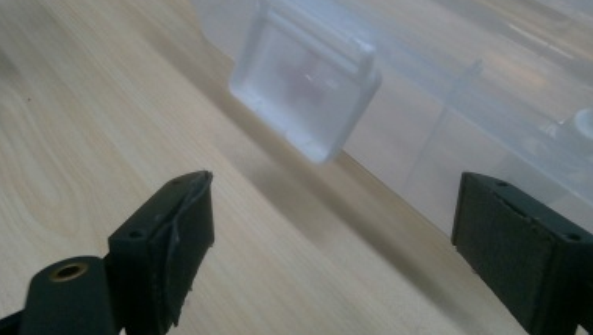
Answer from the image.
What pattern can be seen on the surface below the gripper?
It has a pale wood grain pattern.
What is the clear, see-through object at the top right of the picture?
It looks like a clear plastic storage container.
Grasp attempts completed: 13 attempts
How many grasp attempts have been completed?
13 grasp attempts have been completed.
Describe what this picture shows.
Two black gripper fingers are open above a light wooden surface, near a clear plastic container with a translucent clip on its side.
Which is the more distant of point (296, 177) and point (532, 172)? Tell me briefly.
Point (296, 177), it's more distant.
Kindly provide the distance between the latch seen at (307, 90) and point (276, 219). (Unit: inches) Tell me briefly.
~3.1 in
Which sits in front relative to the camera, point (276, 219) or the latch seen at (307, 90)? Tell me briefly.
I'd say the latch seen at (307, 90).
